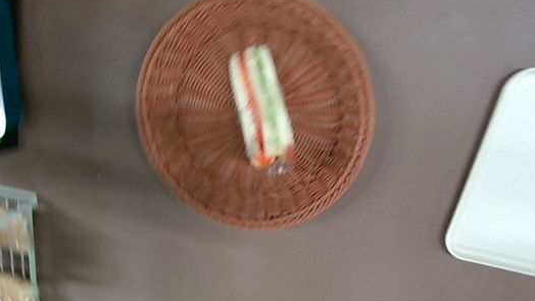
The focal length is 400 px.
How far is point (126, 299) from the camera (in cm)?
66.9
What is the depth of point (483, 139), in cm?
50.8
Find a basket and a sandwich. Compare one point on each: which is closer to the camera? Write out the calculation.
Basket: at (180, 167), depth ≈ 53.7 cm
Sandwich: at (261, 106), depth ≈ 43.5 cm
Depths: 43.5 < 53.7
Closer: sandwich
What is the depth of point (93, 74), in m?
0.539
